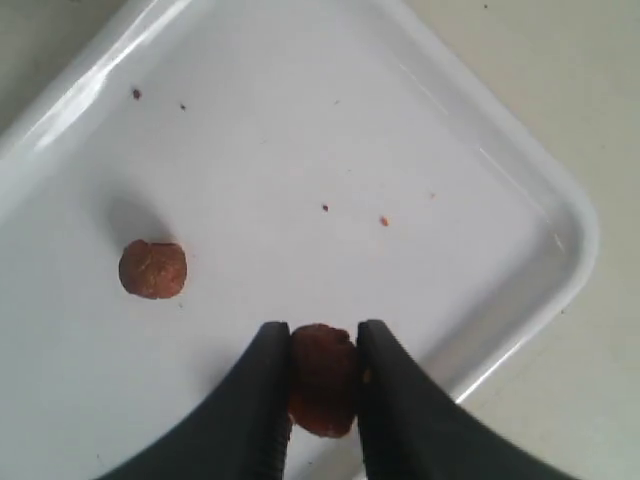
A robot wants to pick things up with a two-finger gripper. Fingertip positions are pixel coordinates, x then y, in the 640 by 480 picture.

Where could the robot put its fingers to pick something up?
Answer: [[156, 316], [164, 213]]

